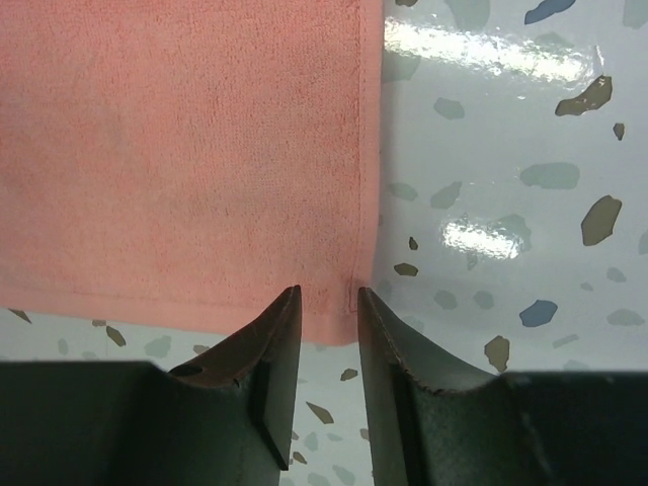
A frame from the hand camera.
For this image, is the camera closer to the point at column 579, row 71 or not, when compared with the point at column 243, row 349? Yes or no? No
For this image, is the camera closer to the point at column 422, row 429 or not, when compared with the point at column 315, row 419? Yes or no? Yes
For this image, is the camera closer to the point at column 538, row 168 or not, when compared with the point at column 403, row 272? Yes or no? Yes
The point at column 277, row 127 is how far from the camera? Answer in a sentence. The point at column 277, row 127 sits 160 millimetres from the camera.
Measure how far the point at column 403, row 272 and the point at column 243, row 349 are from each other. Answer in a sentence. Measured point to point, the point at column 403, row 272 and the point at column 243, row 349 are 104 millimetres apart.
How far is the point at column 277, row 127 away from the point at column 315, row 419? Answer in a sentence. The segment joining the point at column 277, row 127 and the point at column 315, row 419 has a length of 153 millimetres.
distance from the point at column 579, row 71 to the point at column 538, row 168? Answer in a sentence. Between the point at column 579, row 71 and the point at column 538, row 168, the distance is 35 millimetres.
